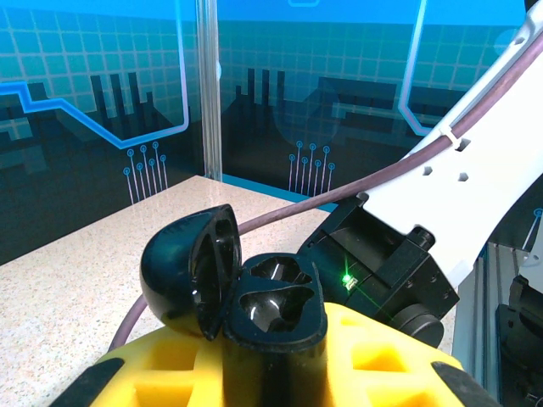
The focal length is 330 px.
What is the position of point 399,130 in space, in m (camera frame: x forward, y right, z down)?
(0.708, 0.275, -0.157)

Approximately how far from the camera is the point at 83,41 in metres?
0.61

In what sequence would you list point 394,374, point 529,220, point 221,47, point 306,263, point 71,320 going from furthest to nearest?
point 221,47
point 529,220
point 71,320
point 306,263
point 394,374

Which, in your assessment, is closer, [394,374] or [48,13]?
[394,374]

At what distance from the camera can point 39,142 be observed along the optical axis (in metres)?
0.58

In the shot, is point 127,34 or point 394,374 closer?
point 394,374

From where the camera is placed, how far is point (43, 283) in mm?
537

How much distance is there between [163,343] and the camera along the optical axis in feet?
0.22

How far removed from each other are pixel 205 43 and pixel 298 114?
0.30 meters

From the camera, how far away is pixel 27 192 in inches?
23.12

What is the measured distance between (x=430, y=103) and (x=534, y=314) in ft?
1.42

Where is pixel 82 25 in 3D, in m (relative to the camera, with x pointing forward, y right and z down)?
(0.600, -0.347, -0.327)

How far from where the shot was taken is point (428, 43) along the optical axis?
0.62m

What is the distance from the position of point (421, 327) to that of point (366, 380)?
11.2cm

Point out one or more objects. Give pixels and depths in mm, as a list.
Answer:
- black charging case (276,310): 80 mm

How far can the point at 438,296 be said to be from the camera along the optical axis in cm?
17.0

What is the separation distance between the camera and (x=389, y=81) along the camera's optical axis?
682mm

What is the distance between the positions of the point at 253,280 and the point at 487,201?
0.497 feet
